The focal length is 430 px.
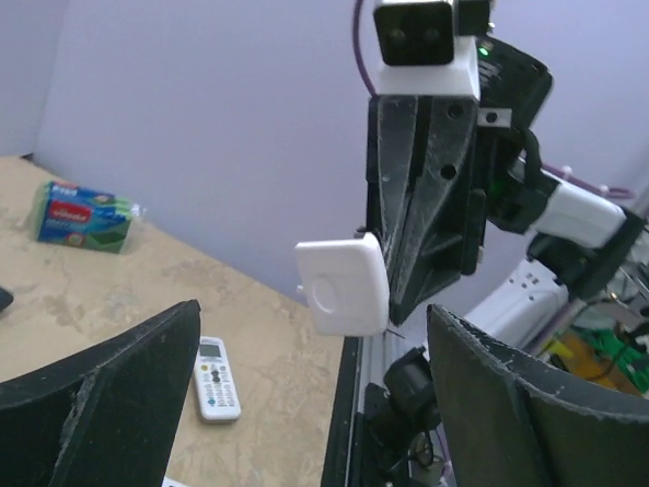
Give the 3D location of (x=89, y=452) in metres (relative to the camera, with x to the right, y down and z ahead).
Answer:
(-0.044, 0.039, 0.081)

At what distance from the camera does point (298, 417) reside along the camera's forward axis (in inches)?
23.02

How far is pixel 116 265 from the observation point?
672 mm

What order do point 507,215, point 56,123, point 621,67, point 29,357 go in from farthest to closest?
1. point 56,123
2. point 621,67
3. point 29,357
4. point 507,215

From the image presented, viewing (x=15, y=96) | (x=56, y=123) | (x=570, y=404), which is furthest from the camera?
(x=56, y=123)

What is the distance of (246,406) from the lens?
21.99 inches

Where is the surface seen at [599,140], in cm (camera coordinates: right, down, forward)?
(45.4, -17.0, 68.7)

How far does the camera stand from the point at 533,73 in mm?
282

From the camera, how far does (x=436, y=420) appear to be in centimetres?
53.4

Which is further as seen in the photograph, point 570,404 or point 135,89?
point 135,89

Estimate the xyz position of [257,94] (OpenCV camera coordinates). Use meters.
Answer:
(-0.116, -0.259, 0.746)

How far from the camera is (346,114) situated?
735 millimetres

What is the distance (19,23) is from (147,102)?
0.208 meters

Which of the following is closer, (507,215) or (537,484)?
(537,484)

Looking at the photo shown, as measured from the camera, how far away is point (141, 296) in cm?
64.0

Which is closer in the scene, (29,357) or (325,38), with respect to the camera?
(29,357)

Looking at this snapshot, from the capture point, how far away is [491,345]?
0.104 meters

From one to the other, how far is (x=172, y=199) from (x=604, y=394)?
0.846m

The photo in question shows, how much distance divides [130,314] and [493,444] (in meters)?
0.599

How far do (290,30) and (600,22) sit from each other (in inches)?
18.87

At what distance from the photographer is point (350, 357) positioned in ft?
2.492

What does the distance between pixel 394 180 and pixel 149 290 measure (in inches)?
21.33

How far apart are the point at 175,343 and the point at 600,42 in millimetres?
772
